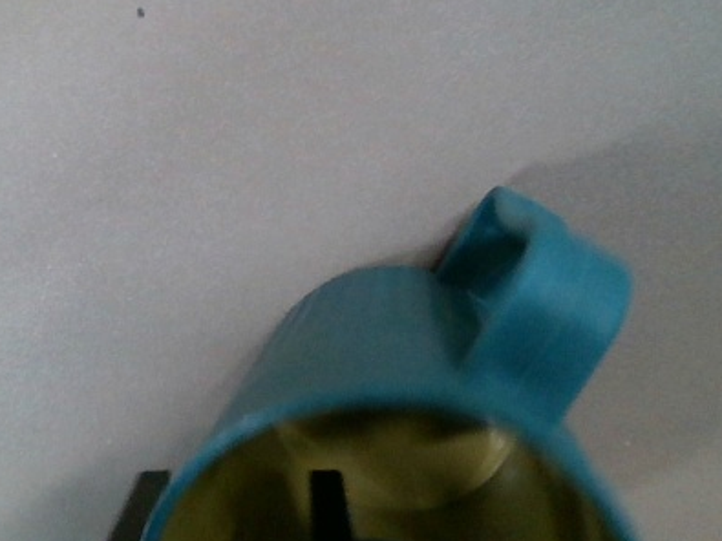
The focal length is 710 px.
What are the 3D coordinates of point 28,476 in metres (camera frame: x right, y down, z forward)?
(-0.107, 0.066, 0.219)

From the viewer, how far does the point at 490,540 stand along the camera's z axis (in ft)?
0.585

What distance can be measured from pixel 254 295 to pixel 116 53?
0.253 ft

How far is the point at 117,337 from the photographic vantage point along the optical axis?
0.672ft

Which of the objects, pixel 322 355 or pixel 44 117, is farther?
pixel 44 117

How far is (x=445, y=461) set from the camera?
0.194m

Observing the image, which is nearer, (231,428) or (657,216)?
(231,428)

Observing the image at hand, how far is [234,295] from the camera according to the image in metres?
0.200

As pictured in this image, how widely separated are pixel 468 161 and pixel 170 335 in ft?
0.319

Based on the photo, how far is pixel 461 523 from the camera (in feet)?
0.617

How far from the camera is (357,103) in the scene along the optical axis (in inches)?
7.35

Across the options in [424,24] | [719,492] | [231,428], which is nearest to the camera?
[231,428]

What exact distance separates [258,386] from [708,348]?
12.7 centimetres

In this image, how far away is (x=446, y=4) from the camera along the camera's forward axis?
180 mm

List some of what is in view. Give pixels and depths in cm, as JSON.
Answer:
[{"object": "cup", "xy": [403, 492], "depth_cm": 19.7}]

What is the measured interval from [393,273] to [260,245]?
0.129ft

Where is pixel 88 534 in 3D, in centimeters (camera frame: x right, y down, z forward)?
(-8.8, 8.5, 22.2)

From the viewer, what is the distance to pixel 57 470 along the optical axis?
0.218m
